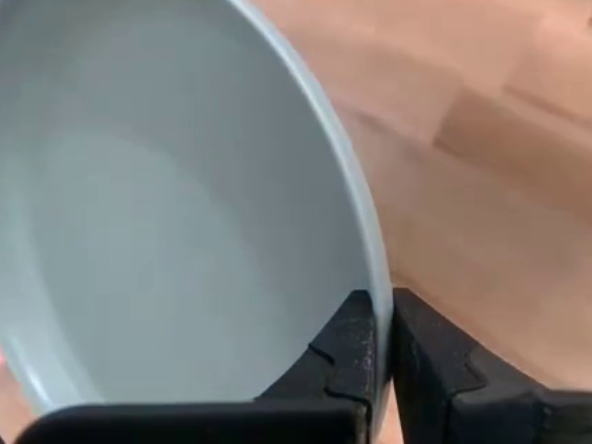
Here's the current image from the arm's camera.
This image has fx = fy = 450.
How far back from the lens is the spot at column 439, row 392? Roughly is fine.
About 6 cm
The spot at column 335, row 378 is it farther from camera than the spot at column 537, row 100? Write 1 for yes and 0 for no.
0
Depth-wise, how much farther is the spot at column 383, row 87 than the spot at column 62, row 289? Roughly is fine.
About 10 cm
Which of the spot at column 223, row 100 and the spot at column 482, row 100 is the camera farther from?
The spot at column 482, row 100
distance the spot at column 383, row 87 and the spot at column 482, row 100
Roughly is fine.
About 6 cm
